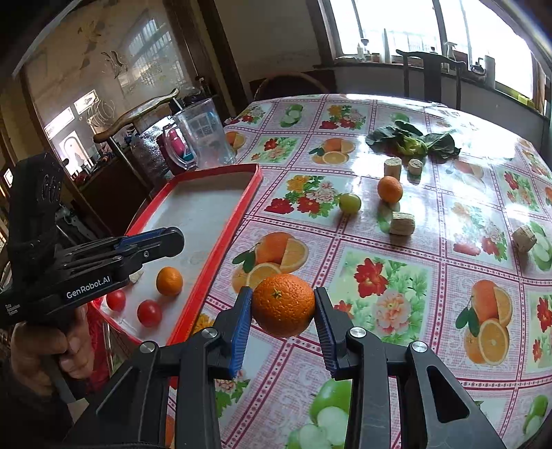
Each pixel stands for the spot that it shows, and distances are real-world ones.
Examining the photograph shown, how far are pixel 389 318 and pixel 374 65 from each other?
159.5cm

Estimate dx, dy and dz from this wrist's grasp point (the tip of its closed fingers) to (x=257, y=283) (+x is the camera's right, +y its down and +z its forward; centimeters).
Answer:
(-2.6, 1.1, 8.5)

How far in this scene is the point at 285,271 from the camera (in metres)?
0.217

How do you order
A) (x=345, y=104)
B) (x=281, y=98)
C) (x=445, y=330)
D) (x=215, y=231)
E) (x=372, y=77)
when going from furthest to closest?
(x=372, y=77), (x=281, y=98), (x=345, y=104), (x=215, y=231), (x=445, y=330)

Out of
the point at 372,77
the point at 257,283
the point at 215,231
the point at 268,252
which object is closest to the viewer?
the point at 257,283

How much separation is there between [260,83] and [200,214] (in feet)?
5.909

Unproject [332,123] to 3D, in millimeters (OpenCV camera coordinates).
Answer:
(108, -242, 394)

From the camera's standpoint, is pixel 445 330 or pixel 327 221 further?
pixel 327 221

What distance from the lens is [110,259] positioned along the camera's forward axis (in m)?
0.102

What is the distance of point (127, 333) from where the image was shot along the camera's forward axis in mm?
174

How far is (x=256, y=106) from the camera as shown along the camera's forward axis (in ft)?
1.633

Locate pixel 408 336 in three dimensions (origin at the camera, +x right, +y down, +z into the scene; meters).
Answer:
(0.108, 0.084, 0.141)

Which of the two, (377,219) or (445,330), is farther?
(377,219)

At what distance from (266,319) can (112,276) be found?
0.095 meters

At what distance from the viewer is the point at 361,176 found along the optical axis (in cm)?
28.9

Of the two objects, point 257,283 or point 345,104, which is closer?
point 257,283

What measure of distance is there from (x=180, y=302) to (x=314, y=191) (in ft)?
0.737

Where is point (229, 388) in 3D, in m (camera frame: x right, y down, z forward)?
(-0.045, 0.131, 0.147)

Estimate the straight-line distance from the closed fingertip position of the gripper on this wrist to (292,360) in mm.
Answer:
71

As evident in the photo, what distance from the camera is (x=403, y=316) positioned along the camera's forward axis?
15.5cm

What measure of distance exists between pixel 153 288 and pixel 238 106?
1865 mm

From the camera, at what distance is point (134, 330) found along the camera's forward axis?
7.97 inches

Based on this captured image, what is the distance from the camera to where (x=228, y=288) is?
219mm

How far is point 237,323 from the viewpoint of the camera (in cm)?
8.5

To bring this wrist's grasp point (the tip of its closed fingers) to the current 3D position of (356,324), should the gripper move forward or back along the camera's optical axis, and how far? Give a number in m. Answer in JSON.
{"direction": "forward", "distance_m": 0.033}

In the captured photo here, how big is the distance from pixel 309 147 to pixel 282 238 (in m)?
0.220

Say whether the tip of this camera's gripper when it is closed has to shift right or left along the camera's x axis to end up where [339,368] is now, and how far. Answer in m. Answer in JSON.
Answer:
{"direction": "right", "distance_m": 0.020}
